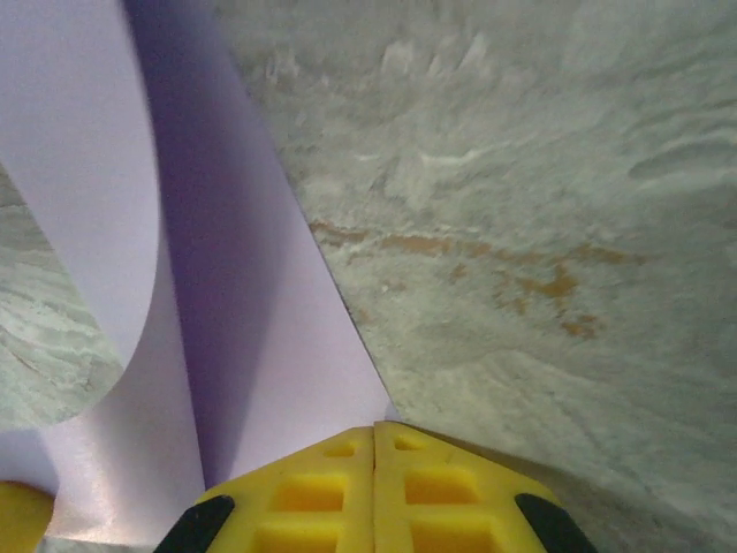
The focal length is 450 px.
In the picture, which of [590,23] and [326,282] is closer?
[590,23]

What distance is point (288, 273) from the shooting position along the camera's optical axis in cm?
9.2

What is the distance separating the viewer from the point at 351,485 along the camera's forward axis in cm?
6.7

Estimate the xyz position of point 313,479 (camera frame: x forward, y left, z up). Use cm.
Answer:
(7.1, 0.9, -3.2)

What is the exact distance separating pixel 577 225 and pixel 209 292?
8.2 cm

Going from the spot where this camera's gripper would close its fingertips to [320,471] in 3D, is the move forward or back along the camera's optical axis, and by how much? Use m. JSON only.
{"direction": "back", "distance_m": 0.022}

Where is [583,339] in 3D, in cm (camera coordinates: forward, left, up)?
(6.5, -3.1, -0.9)

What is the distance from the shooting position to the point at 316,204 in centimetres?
8.2

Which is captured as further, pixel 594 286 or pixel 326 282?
pixel 326 282

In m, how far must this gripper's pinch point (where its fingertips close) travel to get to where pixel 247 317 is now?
0.04

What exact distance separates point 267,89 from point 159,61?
2.9 cm

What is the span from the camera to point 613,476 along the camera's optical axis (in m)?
0.07

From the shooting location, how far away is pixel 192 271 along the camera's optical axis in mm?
108

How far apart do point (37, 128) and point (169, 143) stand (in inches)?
2.25

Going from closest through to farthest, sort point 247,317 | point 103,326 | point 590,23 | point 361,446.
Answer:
point 590,23 → point 361,446 → point 247,317 → point 103,326

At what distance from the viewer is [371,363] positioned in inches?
3.48

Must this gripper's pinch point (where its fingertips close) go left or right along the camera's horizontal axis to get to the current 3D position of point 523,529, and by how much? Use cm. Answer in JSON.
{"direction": "right", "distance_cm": 1.8}

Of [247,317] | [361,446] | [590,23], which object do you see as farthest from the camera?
[247,317]

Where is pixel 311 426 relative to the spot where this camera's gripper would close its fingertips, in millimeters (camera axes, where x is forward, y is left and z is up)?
(12, 15, 0)

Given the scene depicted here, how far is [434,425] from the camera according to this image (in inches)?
3.36

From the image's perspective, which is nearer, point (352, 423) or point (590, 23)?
point (590, 23)

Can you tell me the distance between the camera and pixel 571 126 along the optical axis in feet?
0.18

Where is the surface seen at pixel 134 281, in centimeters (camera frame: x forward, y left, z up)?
(12.6, 6.6, -0.1)

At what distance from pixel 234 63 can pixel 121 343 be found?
0.10 m

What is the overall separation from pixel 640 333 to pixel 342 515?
0.154 ft

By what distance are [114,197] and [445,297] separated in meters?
0.09

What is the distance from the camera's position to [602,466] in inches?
2.74
